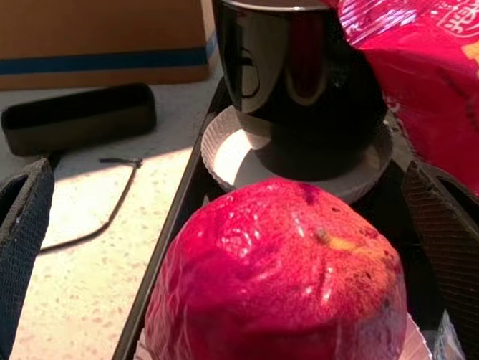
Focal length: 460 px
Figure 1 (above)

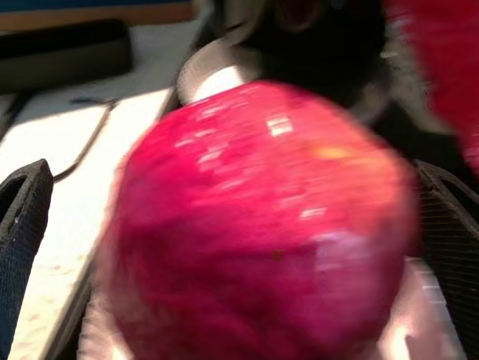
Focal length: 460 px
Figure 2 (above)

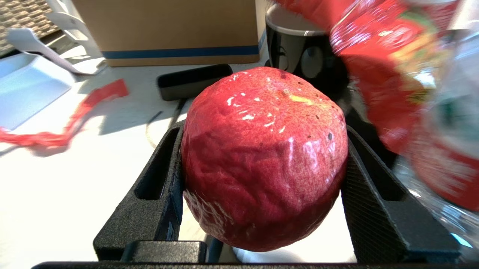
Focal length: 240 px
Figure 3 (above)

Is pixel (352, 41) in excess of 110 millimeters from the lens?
yep
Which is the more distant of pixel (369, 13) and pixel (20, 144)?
pixel (20, 144)
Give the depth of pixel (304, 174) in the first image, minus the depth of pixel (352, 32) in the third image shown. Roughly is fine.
68 millimeters
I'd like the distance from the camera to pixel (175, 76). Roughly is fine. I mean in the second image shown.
about 294 millimeters
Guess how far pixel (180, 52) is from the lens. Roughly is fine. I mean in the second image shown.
about 319 millimeters
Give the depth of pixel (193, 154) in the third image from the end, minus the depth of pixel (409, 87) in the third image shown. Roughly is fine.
109 millimeters
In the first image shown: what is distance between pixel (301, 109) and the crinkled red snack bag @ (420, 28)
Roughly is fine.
about 71 millimeters
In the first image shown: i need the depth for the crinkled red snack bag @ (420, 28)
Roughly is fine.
about 195 millimeters
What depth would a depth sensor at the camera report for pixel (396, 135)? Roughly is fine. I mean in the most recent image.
about 207 millimeters
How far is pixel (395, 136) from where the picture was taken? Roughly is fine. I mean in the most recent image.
about 207 millimeters
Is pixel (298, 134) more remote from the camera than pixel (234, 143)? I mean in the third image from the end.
nope
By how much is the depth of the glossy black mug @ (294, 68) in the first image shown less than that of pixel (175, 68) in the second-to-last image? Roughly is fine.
69 millimeters
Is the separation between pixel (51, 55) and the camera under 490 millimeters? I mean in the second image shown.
yep
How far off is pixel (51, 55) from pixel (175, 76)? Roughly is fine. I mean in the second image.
about 78 millimeters
